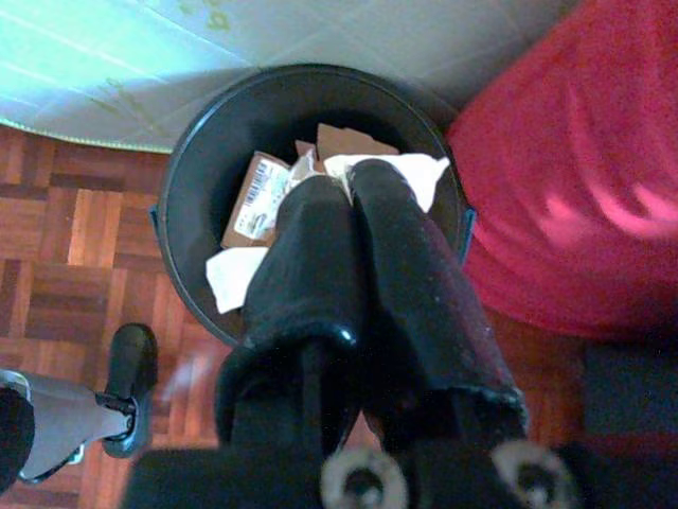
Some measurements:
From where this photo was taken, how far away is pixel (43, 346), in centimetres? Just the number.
67.5
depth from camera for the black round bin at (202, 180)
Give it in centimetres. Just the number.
48.2
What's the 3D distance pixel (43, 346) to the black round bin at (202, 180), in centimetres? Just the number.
43.2
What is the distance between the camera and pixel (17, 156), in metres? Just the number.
0.709
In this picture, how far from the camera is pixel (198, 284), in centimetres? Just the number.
44.8
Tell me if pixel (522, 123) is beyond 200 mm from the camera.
Yes
